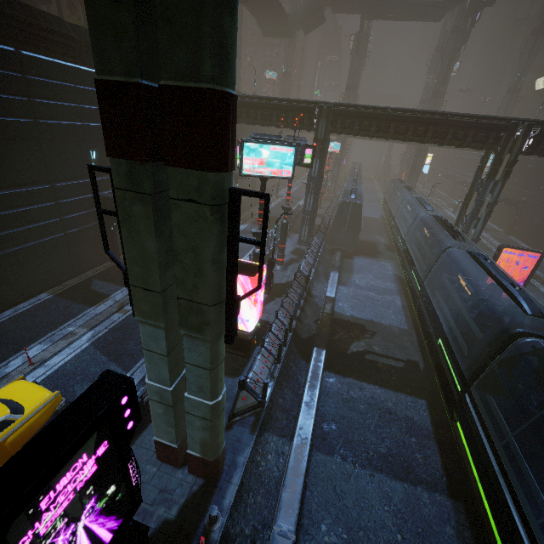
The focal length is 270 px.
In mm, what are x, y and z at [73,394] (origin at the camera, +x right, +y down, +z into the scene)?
(-7685, 4756, 10531)

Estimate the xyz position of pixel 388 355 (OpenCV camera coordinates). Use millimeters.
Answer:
(6752, 4872, 15828)

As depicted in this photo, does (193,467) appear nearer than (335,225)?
Yes

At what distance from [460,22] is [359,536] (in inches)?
2661

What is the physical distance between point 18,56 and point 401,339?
82.3ft

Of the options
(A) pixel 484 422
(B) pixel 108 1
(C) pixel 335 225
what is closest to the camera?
(B) pixel 108 1

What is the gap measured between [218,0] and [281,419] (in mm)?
12471

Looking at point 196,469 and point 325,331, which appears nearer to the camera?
point 196,469

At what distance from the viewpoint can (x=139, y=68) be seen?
393 centimetres

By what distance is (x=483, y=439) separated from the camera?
854 cm

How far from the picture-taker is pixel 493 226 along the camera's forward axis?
140 ft

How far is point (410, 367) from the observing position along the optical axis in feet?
49.7

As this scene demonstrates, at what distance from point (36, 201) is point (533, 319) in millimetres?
27430

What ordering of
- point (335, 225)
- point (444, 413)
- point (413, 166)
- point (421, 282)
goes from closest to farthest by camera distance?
point (444, 413) < point (421, 282) < point (335, 225) < point (413, 166)

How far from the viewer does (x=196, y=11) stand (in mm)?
3410

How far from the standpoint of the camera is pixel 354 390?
13.4 metres

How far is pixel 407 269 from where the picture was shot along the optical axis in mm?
21984

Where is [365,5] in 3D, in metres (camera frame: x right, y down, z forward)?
(15.06, -43.11, 44.00)

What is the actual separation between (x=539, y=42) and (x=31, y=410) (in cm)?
8498

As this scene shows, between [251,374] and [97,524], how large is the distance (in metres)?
7.19

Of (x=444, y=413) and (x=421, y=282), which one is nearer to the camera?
(x=444, y=413)

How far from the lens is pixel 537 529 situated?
6.09 m

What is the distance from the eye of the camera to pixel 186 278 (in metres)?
5.27
